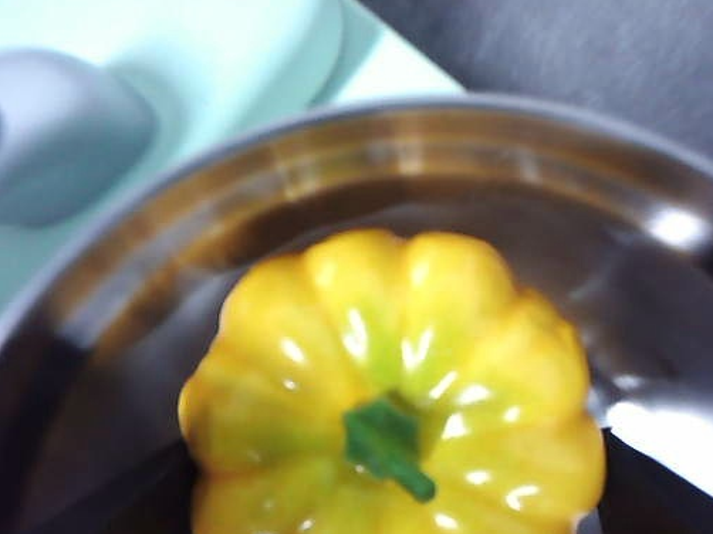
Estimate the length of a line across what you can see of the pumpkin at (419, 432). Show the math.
Actual span ≈ 6.6 cm
Edges: (196, 460), (585, 413)
Span in pixels = √((585 − 196)² + (460 − 413)²) = 392 px
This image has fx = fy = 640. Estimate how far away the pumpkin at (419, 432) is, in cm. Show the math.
Distance from the camera = focal length × actual span ÷ span in pixels = 640 × 6.6 ÷ 392 = 10.8 cm
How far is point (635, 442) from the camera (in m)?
0.163
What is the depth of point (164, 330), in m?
0.124
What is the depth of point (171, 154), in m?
0.148
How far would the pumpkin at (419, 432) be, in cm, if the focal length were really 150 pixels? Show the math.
Distance from the camera = focal length × actual span ÷ span in pixels = 150 × 6.6 ÷ 392 = 2.5 cm
